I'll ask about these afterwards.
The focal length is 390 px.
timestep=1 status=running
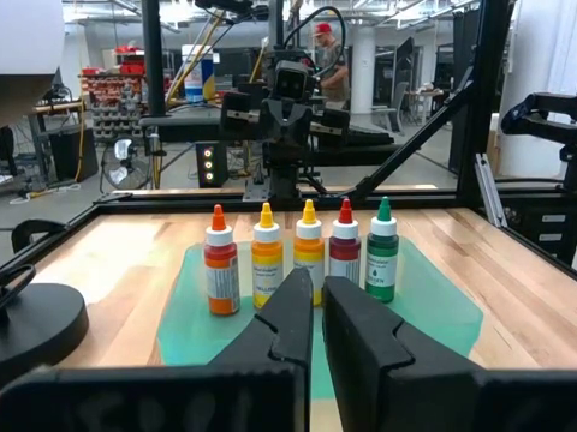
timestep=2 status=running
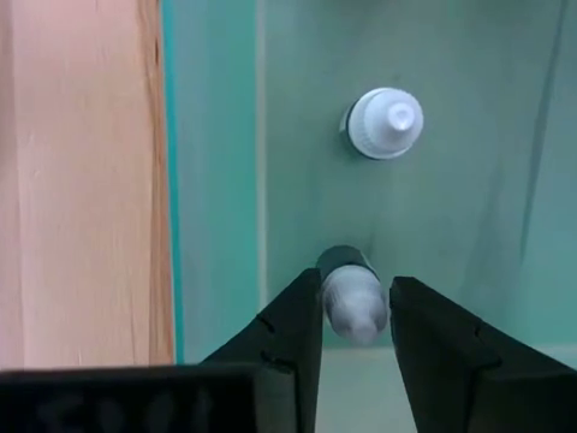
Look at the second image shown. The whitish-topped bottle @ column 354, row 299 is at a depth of 10.0 cm.
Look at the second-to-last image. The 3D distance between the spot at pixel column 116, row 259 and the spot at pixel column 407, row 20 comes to 473.6 cm.
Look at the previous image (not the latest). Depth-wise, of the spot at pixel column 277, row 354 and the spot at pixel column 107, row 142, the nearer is the spot at pixel column 277, row 354.
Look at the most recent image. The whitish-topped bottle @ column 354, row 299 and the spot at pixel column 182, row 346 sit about 7.5 cm from each other.
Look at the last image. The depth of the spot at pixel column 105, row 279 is 14.1 cm.
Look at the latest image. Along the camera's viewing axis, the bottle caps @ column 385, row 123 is 8.5 cm out.
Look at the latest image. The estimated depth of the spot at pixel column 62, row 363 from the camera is 14.7 cm.
